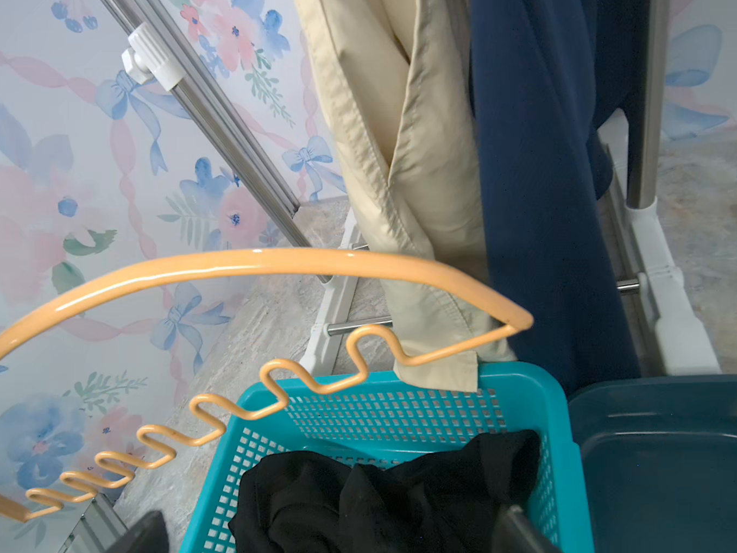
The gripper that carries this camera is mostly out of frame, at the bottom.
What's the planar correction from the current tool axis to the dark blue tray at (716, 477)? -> 0.286 meters to the right, 0.134 meters down
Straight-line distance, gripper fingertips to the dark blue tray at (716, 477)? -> around 0.345 meters
